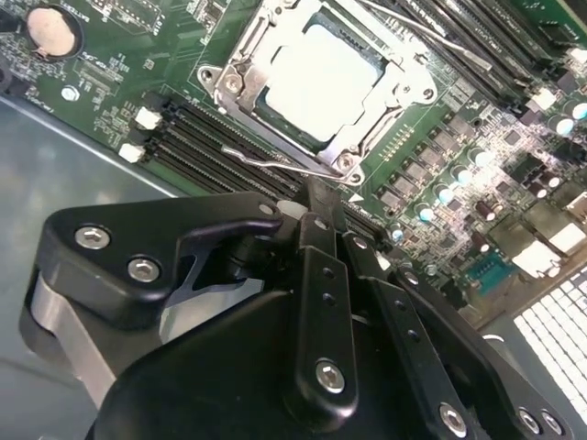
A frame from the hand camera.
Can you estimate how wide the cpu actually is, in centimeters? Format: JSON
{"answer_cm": 4.9}
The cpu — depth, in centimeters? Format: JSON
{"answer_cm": 17.1}
